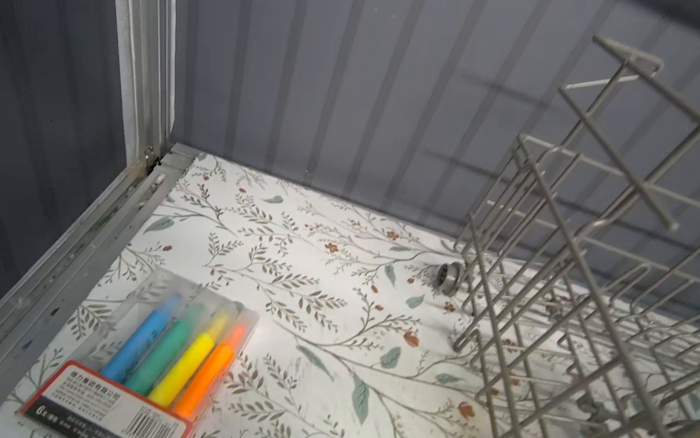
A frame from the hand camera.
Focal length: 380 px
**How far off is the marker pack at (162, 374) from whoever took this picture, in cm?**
About 24.0cm.

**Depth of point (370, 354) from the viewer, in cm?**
The depth is 33.4cm.

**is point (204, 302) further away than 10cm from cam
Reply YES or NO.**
YES.

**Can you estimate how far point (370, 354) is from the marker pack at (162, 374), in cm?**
Straight line: 17.5cm.

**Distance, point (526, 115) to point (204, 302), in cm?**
39.9cm or so.

